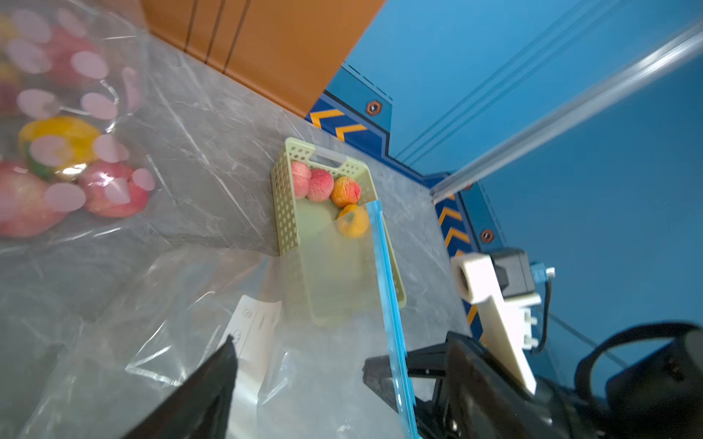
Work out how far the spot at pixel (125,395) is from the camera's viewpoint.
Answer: Approx. 24.9 centimeters.
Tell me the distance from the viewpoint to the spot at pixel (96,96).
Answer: Approx. 25.1 centimeters.
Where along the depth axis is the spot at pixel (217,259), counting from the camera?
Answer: Approx. 35.5 centimeters.
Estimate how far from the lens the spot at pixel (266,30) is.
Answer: Approx. 47.8 centimeters.
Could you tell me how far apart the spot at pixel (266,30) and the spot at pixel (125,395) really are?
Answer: Approx. 56.1 centimeters.
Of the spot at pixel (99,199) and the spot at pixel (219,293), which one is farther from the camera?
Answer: The spot at pixel (219,293).
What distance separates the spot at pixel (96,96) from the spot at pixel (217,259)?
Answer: Approx. 21.4 centimeters.
